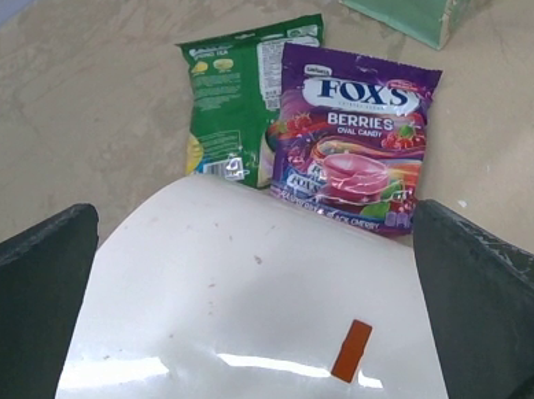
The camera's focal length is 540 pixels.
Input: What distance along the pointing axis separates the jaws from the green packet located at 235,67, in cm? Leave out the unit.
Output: 28.8
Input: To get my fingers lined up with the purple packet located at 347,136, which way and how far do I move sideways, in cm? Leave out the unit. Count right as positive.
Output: 6.2
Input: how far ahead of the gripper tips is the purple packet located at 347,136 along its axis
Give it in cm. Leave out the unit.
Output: 20.2
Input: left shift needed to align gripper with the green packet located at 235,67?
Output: Yep.
